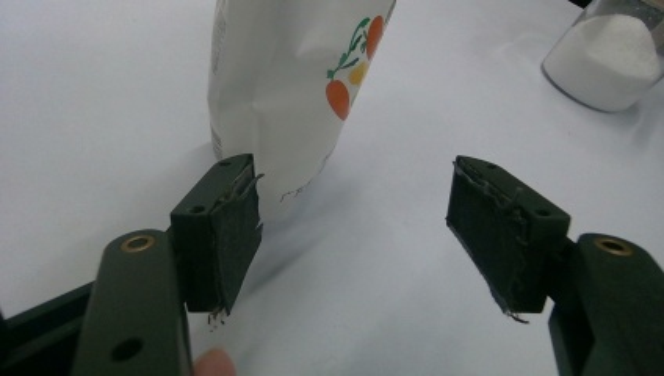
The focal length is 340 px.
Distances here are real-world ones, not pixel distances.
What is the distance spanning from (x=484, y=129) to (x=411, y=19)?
0.139 m

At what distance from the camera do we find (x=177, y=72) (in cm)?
18.6

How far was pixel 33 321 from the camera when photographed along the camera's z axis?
0.199 ft

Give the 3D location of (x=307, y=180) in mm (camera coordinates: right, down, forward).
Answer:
(-8, -3, 118)

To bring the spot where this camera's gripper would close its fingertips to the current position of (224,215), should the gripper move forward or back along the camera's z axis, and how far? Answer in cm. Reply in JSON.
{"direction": "back", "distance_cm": 3.5}

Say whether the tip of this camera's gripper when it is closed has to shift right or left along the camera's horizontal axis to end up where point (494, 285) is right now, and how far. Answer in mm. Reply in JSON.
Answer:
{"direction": "right", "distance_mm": 31}

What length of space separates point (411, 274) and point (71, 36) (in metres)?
0.215

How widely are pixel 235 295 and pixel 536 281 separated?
0.231 ft

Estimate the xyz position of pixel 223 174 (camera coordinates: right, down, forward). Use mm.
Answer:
(-28, -4, 87)

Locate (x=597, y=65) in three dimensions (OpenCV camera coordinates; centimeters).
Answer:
(20.4, -9.5, 25.9)

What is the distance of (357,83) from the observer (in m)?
0.112

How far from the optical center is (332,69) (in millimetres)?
99

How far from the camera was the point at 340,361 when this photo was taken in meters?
0.116

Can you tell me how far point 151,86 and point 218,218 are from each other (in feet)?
0.445

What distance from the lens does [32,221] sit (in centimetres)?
12.0

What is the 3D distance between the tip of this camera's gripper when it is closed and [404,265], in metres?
0.051

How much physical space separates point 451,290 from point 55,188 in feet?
0.536

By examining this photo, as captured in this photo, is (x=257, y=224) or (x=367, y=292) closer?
(x=257, y=224)

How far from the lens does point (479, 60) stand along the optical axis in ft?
0.934

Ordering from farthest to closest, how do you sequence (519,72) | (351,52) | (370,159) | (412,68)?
1. (519,72)
2. (412,68)
3. (370,159)
4. (351,52)

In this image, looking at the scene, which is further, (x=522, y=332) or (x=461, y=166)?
(x=522, y=332)

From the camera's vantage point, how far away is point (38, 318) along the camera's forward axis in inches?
2.41

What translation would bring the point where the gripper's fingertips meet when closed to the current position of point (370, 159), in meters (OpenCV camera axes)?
(0.010, -0.018, 0.069)

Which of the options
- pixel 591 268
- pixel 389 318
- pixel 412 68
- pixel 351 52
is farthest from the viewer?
pixel 412 68

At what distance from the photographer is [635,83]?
25.7 cm

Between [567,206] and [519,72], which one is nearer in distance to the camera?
[567,206]

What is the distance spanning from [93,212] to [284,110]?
86mm
